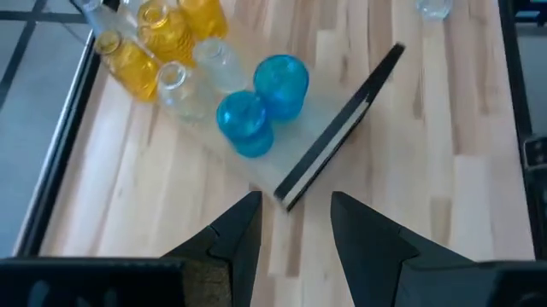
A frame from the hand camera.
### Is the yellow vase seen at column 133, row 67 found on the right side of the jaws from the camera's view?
no

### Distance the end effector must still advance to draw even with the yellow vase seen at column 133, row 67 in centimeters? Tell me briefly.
29.5 centimetres from the fingertips.

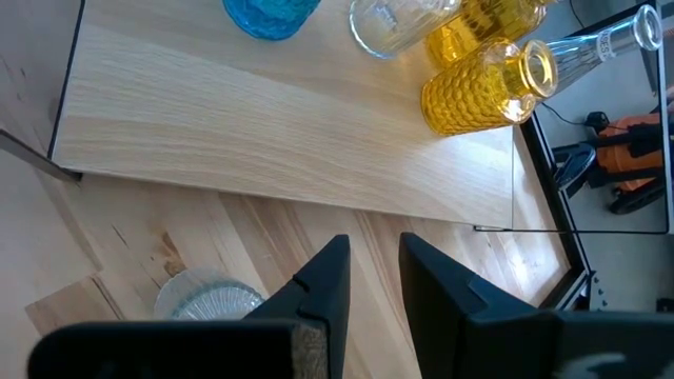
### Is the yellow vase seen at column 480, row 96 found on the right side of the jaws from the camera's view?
yes

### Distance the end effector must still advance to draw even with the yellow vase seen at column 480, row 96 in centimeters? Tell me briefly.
18.2 centimetres from the fingertips.

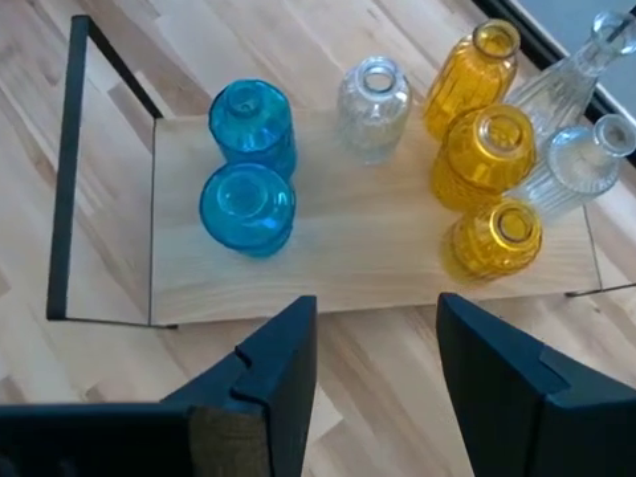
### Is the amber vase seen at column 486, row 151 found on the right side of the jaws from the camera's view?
yes

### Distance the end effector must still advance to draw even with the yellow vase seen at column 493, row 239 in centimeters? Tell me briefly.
18.7 centimetres from the fingertips.

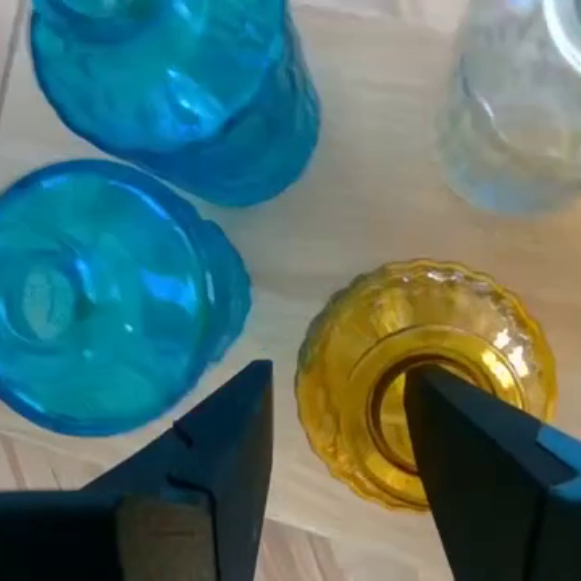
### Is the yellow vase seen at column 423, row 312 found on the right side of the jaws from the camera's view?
yes

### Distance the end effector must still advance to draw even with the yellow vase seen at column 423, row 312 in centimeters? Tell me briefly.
0.7 centimetres from the fingertips.

